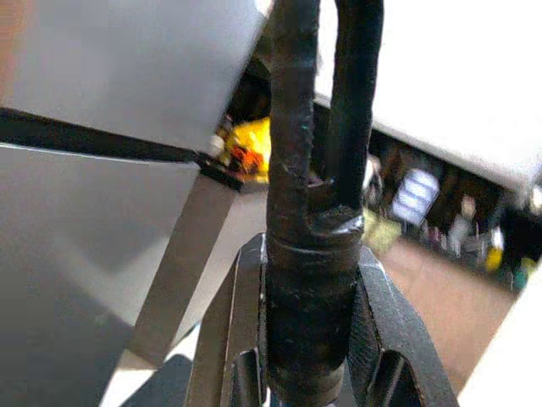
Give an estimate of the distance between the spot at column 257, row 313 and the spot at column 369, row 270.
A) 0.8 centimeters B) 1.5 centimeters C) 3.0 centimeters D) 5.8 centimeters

C

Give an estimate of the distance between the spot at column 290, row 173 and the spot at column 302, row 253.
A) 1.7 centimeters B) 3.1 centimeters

A

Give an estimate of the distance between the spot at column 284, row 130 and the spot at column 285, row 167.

0.7 centimeters.

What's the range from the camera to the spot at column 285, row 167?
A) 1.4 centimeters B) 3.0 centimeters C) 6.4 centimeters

C

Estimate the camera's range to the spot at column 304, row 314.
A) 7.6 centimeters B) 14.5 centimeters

A

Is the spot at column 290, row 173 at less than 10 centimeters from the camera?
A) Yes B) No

A

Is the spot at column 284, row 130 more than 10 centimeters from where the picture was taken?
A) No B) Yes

A

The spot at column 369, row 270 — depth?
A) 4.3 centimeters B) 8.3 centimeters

B

